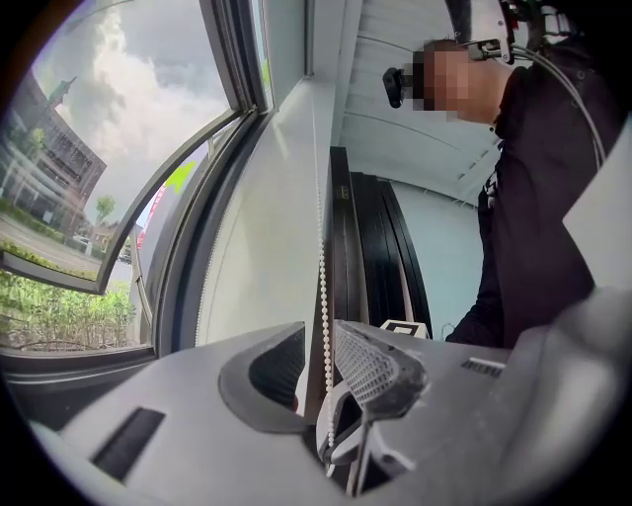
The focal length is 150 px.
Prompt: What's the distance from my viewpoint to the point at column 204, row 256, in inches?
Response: 11.1 inches.

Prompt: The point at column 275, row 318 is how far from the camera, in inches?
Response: 10.4 inches.

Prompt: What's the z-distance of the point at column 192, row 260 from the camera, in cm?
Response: 25.7 centimeters.

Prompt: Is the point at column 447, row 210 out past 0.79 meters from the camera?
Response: Yes.

